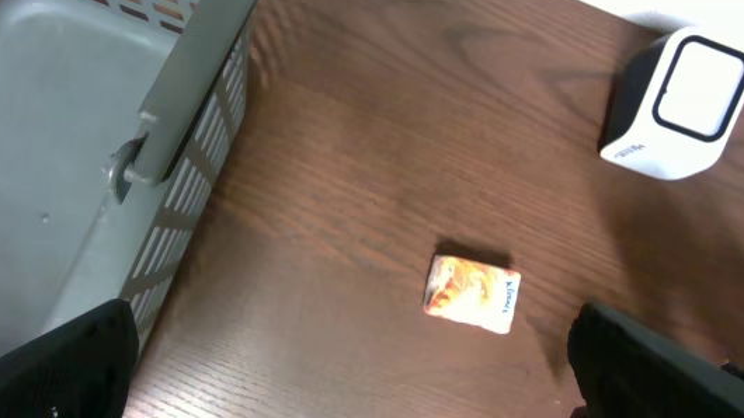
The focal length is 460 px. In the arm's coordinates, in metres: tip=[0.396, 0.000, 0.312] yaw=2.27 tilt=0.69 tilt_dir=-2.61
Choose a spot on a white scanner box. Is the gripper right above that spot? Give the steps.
White scanner box: pixel (681, 90)
Where the gripper would land: (296, 283)
Offset right in the picture: about 0.332 m
Offset up in the picture: about 0.171 m
Picture right, in the arm's axes = (cos(yaw), sin(yaw)) = (cos(2.27), sin(2.27)) = (-0.644, 0.765)
Picture up, in the arm's axes = (-sin(yaw), cos(yaw)) = (-0.765, -0.644)
Move = offset right * picture right + offset up * picture up = 0.332 * (-0.644, 0.765) + 0.171 * (-0.765, -0.644) = (-0.345, 0.144) m
New position = tip + move = (0.396, 0.000) + (-0.345, 0.144) = (0.051, 0.144) m
Length of the move = sqrt((-0.345)^2 + 0.144^2) = 0.374 m
Lined up (within 0.02 m)? 0.374 >= 0.02, so no
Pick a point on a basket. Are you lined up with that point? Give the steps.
Basket: pixel (73, 11)
Where the gripper would land: (296, 283)
Offset right in the picture: about -0.210 m
Offset up in the picture: about 0.234 m
Picture right, in the arm's axes = (cos(yaw), sin(yaw)) = (cos(2.27), sin(2.27)) = (-0.644, 0.765)
Picture up, in the arm's axes = (-sin(yaw), cos(yaw)) = (-0.765, -0.644)
Move = offset right * picture right + offset up * picture up = -0.210 * (-0.644, 0.765) + 0.234 * (-0.765, -0.644) = (-0.044, -0.311) m
New position = tip + move = (0.396, 0.000) + (-0.044, -0.311) = (0.352, -0.311) m
Length of the move = sqrt((-0.044)^2 + (-0.311)^2) = 0.314 m
Lined up (within 0.02 m)? 0.314 >= 0.02, so no
